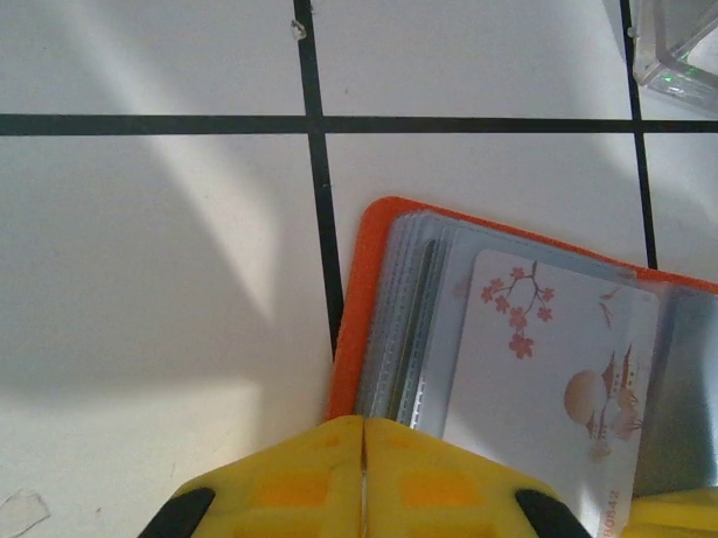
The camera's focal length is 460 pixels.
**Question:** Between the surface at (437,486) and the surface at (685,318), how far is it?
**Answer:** ~10.2 centimetres

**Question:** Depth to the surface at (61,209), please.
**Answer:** ~8.4 centimetres

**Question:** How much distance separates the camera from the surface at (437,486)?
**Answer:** ~7.1 centimetres

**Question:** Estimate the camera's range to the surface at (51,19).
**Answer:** ~8.5 centimetres

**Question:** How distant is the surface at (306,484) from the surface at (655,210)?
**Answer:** ~12.9 centimetres

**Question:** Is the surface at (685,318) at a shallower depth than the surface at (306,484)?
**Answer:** no

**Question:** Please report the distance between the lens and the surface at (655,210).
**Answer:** ~13.9 centimetres

